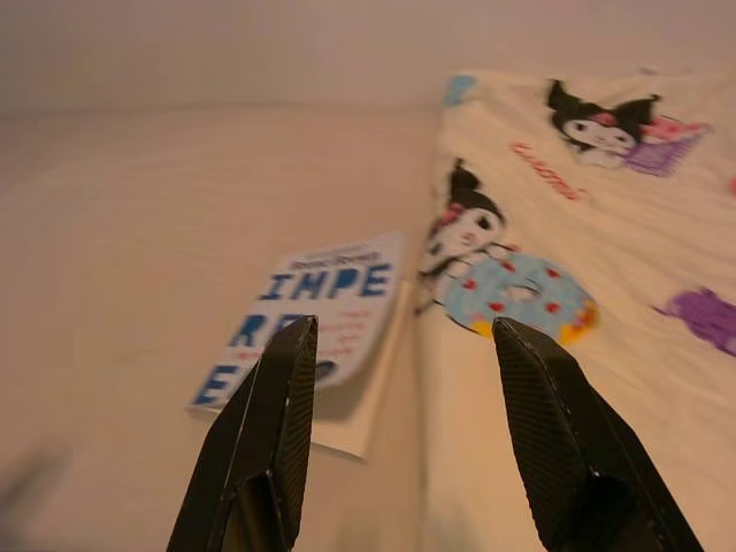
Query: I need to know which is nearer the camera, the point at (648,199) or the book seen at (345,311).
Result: The book seen at (345,311) is closest.
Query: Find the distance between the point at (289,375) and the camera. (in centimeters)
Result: About 8.3 cm.
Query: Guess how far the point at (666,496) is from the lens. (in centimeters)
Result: Somewhere near 6.4 cm.
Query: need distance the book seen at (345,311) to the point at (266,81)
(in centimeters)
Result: My estimate is 69.3 cm.
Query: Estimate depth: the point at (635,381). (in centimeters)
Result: About 35.2 cm from the camera.
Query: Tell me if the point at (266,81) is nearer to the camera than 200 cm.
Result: Yep
